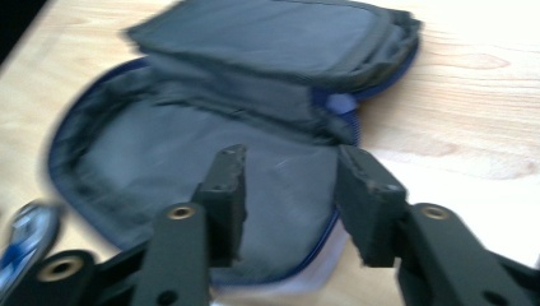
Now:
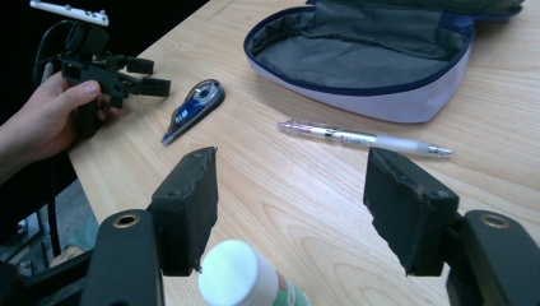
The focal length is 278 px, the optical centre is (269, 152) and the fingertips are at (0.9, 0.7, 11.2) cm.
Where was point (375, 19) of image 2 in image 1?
[229, 84]
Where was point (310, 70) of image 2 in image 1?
[157, 180]
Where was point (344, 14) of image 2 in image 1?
[188, 73]
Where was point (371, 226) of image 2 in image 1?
out of view
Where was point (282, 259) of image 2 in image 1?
out of view
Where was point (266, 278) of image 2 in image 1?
out of view
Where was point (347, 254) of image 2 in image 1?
out of view
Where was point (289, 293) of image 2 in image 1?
out of view
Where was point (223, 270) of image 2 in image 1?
out of view
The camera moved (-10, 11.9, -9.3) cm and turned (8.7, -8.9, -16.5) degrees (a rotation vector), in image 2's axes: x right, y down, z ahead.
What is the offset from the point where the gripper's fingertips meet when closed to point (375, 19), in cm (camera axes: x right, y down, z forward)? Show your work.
Match in image 1: (229, 84)
Lens distortion: small
With the camera's turn undone = (229, 84) rotated by (-8.7, 8.9, 16.5) degrees = (287, 125)
Disparity in y = 125 - 19 = 106 px
Pixels from centre = 125 - 152 = -27 px
Depth = (focal length * move down - pixels from centre * move ahead) / disparity = (278 * 11.9 - (-27) * (-9.3)) / 106 = (3308.2 - 251.1) / 106 = 3057.1 / 106 = 28.8 cm
Right of the camera = (x - centre x) * depth / focal length = (375 - 269) * 28.8 / 278 = 11.0 cm
Down from the camera = (y - centre y) * depth / focal length = (19 - 152) * 28.8 / 278 = -13.8 cm
From the fingertips = (right, down, depth) - fingertips = (11.0, -13.8, 28.8) - (0.9, 0.7, 11.2) = (10.1, -14.5, 17.6) cm
Is that point where the fingertips would close? no
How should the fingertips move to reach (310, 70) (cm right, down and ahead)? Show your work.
Match in image 1: (157, 180)
Lens distortion: small
With the camera's turn undone = (157, 180) rotated by (-8.7, 8.9, 16.5) degrees = (194, 194)
Disparity in y = 194 - 70 = 124 px
Pixels from centre = 194 - 152 = 42 px
Depth = (focal length * move down - pixels from centre * move ahead) / disparity = (278 * 11.9 - 42 * (-9.3)) / 124 = (3308.2 - (-390.6)) / 124 = 3698.8 / 124 = 29.8 cm
Right of the camera = (x - centre x) * depth / focal length = (310 - 269) * 29.8 / 278 = 4.4 cm
Down from the camera = (y - centre y) * depth / focal length = (70 - 152) * 29.8 / 278 = -8.8 cm
From the fingertips = (right, down, depth) - fingertips = (4.4, -8.8, 29.8) - (0.9, 0.7, 11.2) = (3.5, -9.5, 18.6) cm
Is that point where the fingertips would close? no
